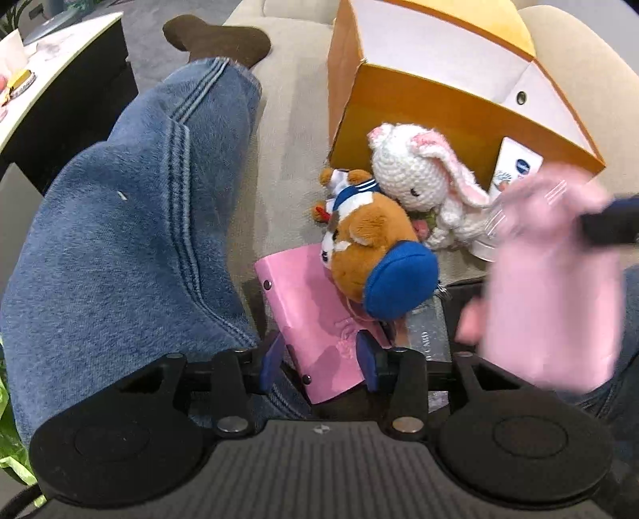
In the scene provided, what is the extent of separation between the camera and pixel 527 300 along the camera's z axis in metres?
0.14

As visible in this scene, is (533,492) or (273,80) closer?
(533,492)

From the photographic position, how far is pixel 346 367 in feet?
0.61

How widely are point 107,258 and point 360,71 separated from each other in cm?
17.7

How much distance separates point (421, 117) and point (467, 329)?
0.15 m

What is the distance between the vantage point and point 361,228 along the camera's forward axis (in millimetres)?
157

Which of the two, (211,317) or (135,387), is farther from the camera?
(211,317)

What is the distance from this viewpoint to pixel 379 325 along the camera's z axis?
7.78 inches

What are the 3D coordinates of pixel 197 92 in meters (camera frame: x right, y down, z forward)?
(-0.092, -0.133, 0.179)

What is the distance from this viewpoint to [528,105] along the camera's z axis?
31.2 centimetres

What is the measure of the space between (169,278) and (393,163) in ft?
0.47

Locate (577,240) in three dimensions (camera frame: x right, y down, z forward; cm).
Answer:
(13.1, -1.7, 11.4)

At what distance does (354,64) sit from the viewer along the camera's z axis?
0.18 metres

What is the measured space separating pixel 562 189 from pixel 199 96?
236 mm

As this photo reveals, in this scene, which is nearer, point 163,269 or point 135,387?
point 135,387

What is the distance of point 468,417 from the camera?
0.06 m

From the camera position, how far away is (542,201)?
126mm

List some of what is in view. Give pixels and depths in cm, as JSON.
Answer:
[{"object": "orange box", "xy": [419, 108], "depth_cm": 17.9}, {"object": "white crochet rabbit", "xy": [415, 176], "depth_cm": 17.3}, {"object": "flat pink wallet", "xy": [316, 319], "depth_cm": 19.0}, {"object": "grey case", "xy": [427, 331], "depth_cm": 18.2}, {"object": "pouch", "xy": [551, 280], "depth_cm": 12.9}, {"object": "blue cap", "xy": [402, 281], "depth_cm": 14.9}]
